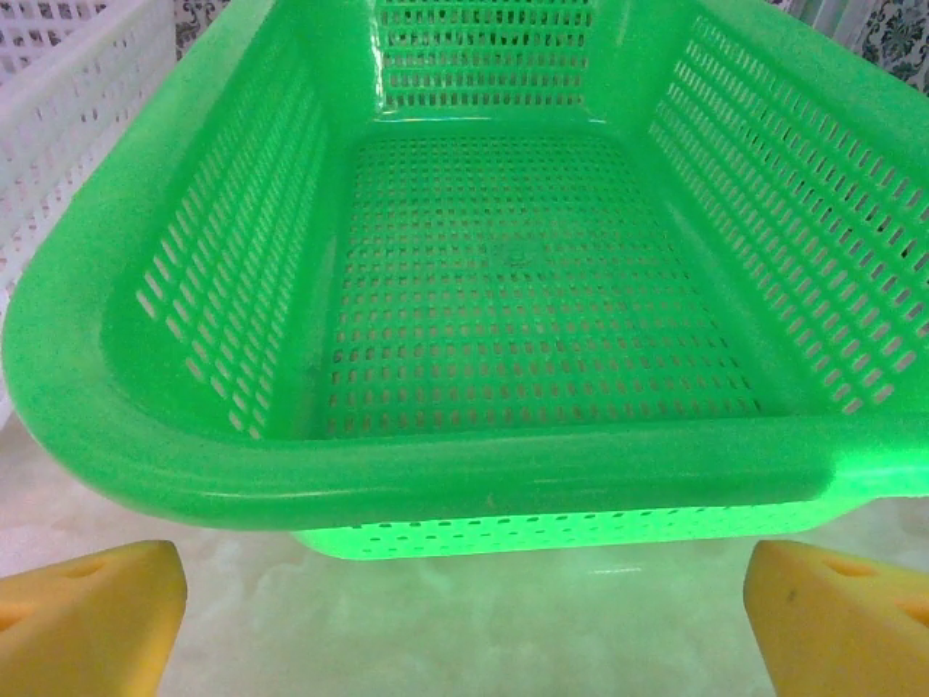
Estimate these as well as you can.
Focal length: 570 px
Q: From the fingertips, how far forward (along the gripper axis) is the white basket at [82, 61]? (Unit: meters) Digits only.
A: 0.15
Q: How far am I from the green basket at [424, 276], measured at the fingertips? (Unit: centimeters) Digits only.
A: 20
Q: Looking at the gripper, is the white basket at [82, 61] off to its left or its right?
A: left
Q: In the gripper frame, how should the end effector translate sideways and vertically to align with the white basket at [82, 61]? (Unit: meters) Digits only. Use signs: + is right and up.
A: -0.13, 0.08
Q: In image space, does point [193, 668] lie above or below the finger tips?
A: below
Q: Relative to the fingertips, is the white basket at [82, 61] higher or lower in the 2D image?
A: higher
